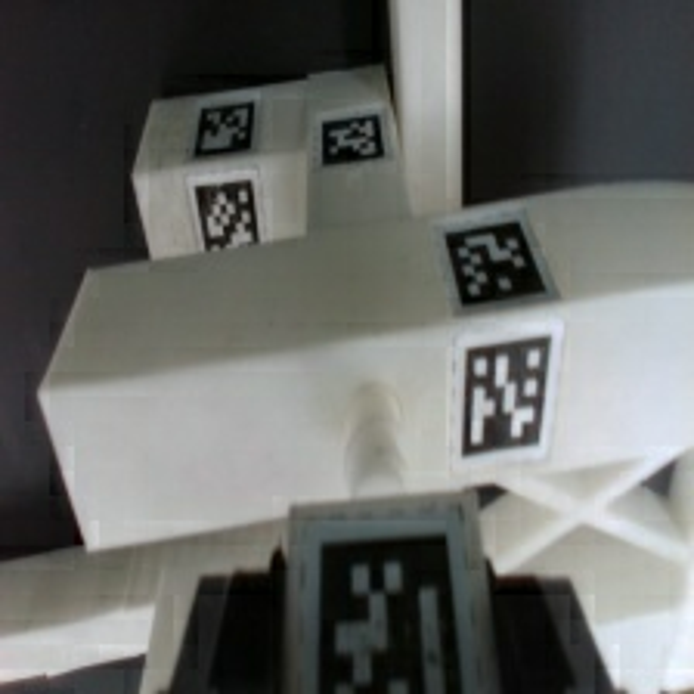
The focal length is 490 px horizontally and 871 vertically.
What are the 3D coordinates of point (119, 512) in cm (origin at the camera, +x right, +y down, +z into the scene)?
(-6.1, 2.5, 12.9)

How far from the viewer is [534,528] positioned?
0.159 m

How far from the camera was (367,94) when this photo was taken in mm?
186

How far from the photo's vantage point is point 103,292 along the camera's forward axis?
132 mm

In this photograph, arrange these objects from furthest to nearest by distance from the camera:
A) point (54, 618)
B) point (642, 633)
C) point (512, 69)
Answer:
1. point (54, 618)
2. point (512, 69)
3. point (642, 633)

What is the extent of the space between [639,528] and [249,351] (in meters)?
0.129

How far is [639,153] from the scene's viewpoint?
0.215m

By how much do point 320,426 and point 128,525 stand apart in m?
0.054

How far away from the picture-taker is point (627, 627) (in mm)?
161

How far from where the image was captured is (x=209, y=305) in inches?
4.98

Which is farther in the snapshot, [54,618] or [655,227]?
[54,618]

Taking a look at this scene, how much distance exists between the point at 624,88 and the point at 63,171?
0.234m

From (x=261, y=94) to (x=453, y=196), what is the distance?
7.8 cm

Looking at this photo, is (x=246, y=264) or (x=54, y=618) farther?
(x=54, y=618)

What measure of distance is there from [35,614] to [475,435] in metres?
0.247

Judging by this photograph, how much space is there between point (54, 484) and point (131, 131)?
0.127 metres

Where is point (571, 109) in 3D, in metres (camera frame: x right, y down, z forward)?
(0.093, -0.055, 0.207)

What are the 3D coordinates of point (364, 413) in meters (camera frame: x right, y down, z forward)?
(0.003, 0.010, 0.121)

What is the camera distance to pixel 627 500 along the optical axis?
0.161 meters

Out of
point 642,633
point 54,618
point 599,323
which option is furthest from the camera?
point 54,618

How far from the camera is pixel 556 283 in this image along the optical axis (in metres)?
0.123

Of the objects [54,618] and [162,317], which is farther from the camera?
[54,618]

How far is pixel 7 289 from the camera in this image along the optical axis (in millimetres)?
220
